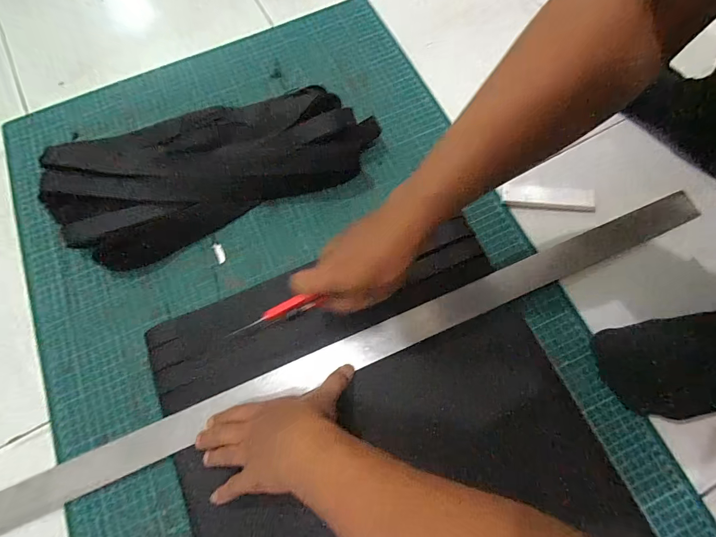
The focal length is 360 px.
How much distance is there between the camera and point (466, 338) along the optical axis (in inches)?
16.54

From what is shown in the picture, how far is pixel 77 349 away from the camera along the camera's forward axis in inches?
17.02

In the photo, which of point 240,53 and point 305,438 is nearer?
point 305,438

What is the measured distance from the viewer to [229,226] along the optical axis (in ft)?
1.569

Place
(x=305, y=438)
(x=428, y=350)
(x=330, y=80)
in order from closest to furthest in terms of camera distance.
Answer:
(x=305, y=438) → (x=428, y=350) → (x=330, y=80)

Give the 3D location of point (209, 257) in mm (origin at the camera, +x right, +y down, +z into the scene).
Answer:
(-192, -14, 469)

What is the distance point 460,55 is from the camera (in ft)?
1.976

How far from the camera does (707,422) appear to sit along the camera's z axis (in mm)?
391

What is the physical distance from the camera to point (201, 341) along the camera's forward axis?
0.412m

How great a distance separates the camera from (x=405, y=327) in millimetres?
421

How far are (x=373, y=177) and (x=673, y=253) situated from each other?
15.32 inches

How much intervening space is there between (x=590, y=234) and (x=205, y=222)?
492 millimetres

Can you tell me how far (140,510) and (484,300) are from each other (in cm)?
43.7

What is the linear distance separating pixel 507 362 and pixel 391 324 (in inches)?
5.49

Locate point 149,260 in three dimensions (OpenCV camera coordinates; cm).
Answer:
(-26.9, -1.0, 46.8)

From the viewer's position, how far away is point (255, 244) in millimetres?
470

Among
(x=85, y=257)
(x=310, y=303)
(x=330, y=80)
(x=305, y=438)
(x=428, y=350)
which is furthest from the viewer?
(x=330, y=80)

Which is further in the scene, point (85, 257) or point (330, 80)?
point (330, 80)

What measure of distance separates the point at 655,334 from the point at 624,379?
62 mm

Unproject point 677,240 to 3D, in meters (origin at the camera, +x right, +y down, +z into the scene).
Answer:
(0.402, -0.035, 0.456)

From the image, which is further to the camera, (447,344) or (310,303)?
(447,344)

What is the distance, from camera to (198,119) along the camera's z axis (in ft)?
1.601

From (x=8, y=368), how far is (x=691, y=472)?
1157 mm
